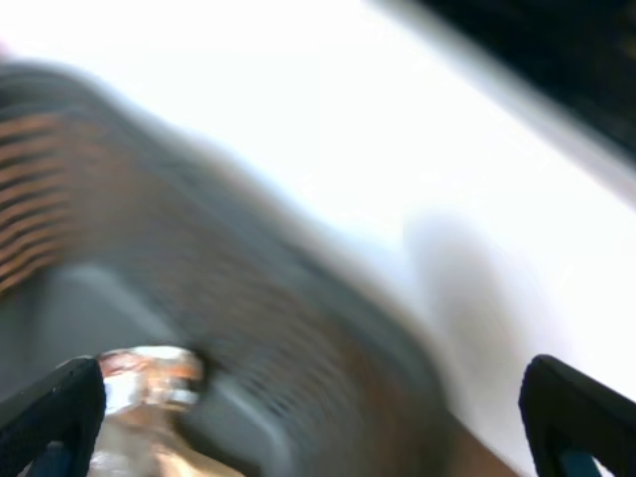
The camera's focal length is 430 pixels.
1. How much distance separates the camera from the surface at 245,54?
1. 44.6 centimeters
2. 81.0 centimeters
1
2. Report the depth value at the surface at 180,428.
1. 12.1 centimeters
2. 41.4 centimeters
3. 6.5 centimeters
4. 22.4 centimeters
2
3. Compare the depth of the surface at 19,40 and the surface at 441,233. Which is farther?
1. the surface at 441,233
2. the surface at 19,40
2
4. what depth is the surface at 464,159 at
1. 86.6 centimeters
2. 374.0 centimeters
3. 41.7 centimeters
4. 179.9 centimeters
3
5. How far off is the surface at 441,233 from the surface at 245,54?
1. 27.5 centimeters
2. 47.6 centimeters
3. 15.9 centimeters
1
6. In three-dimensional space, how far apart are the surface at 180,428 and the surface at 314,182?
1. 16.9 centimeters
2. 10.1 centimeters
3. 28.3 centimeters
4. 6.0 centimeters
3
